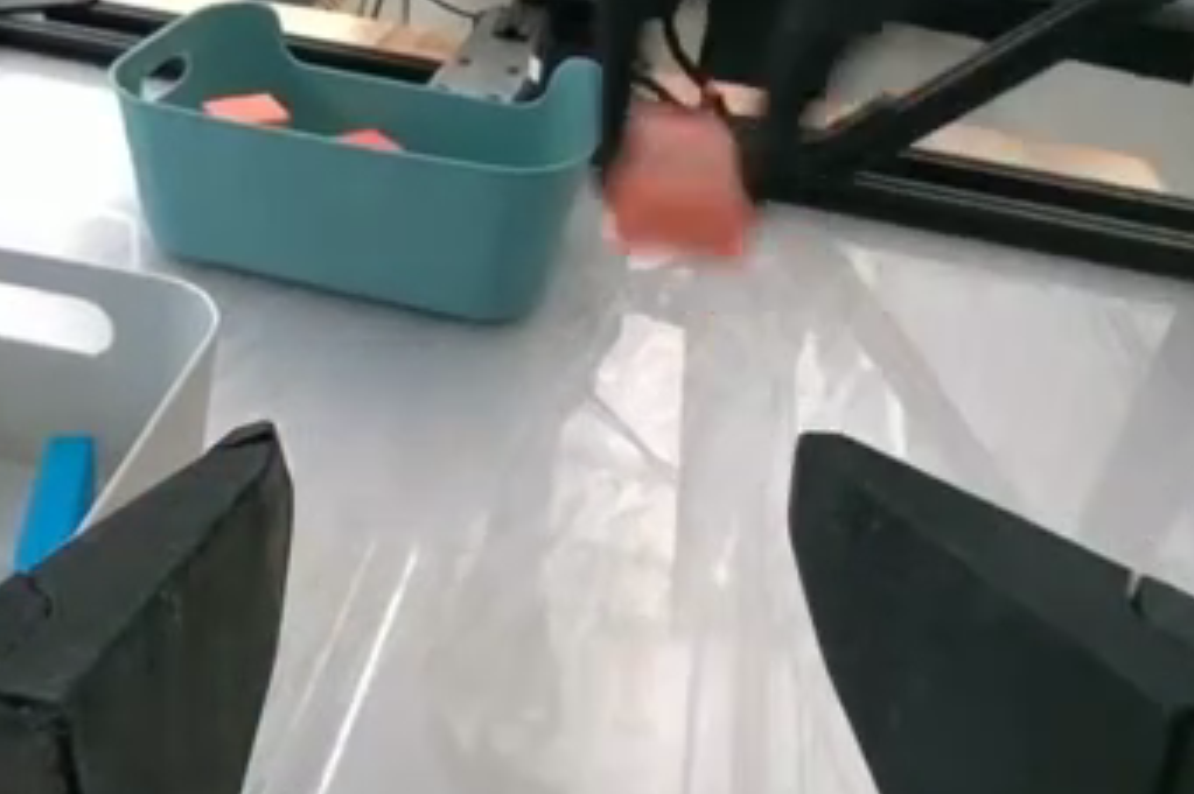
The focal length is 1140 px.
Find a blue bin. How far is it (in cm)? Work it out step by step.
Pixel: (421, 229)
Edges: (125, 120), (574, 198)
Apparent span = √((574 − 125)² + (198 − 120)²) = 456 px
True span ≈ 19.0 cm
Distance = focal length × true span ÷ apparent span = 1140 × 19.0 ÷ 456 = 47.5 cm
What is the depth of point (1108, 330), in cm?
55.4
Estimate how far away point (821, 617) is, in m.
0.10
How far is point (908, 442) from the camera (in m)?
0.46
